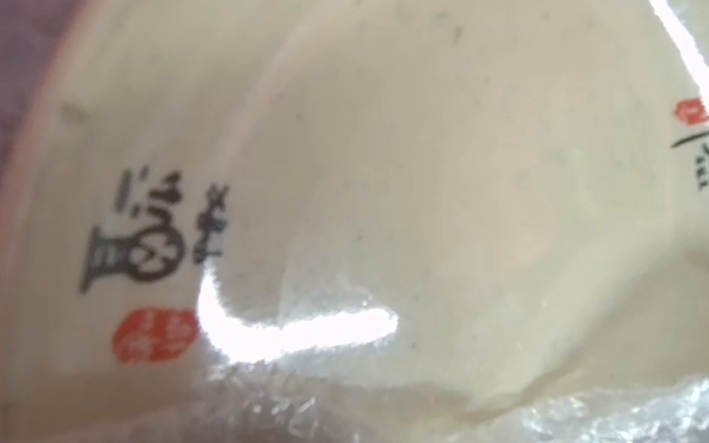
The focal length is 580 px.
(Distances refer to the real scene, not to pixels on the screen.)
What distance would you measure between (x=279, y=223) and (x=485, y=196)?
38 mm

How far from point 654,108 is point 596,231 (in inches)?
1.02

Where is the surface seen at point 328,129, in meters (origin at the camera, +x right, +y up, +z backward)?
(-0.004, 0.013, -0.083)

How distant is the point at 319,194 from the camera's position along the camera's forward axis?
8.5 cm

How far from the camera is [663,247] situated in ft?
0.400

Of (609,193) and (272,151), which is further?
(609,193)

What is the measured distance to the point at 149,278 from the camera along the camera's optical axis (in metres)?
0.074

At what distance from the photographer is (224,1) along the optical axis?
6.9 cm

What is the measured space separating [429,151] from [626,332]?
6.3cm

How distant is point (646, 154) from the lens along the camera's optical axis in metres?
0.115

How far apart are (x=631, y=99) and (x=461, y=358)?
0.187 feet

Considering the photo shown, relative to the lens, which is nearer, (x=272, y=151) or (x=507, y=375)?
(x=272, y=151)

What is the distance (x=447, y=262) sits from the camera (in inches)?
3.88

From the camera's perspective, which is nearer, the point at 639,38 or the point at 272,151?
the point at 272,151

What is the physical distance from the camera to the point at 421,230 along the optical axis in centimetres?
9.5

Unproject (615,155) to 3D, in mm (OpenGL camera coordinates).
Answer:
(51, 12, -111)

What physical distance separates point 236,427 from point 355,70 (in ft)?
0.166

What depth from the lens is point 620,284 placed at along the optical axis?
0.391 feet

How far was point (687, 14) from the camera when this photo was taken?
108 millimetres

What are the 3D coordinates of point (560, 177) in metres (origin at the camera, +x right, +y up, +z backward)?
(0.039, 0.008, -0.106)

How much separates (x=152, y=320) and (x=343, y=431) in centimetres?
3.5
